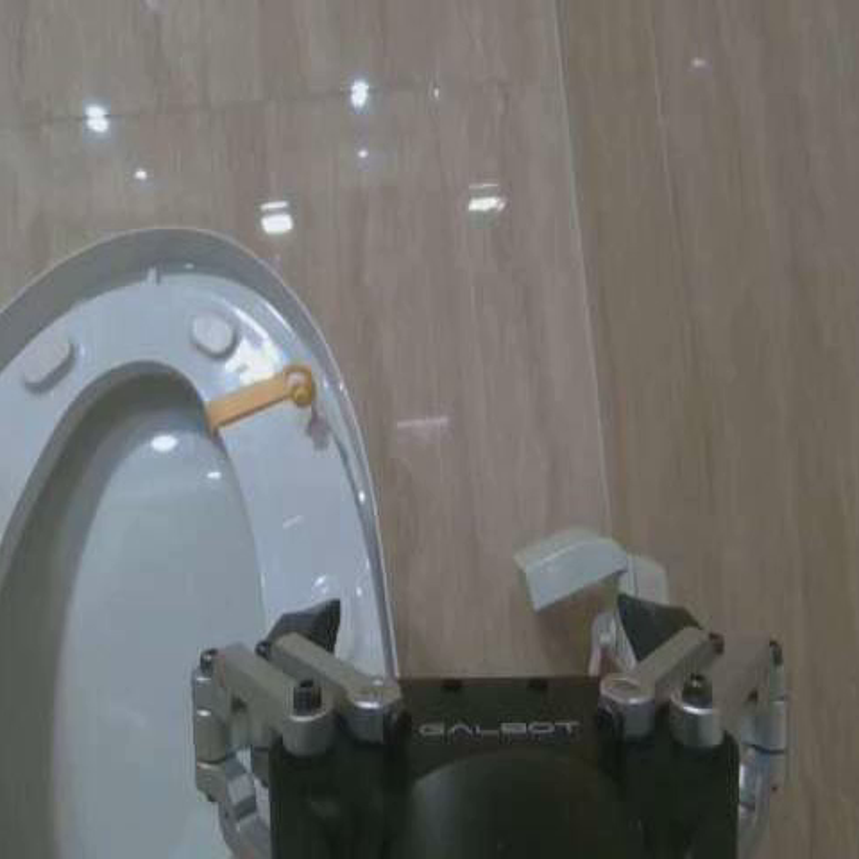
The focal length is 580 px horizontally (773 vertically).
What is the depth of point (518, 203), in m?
0.791
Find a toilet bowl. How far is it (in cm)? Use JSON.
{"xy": [86, 532], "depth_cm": 46.5}
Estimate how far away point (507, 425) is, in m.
0.748
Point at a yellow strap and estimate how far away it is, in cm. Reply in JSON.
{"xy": [294, 383], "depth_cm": 44.9}
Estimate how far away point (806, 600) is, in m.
0.431
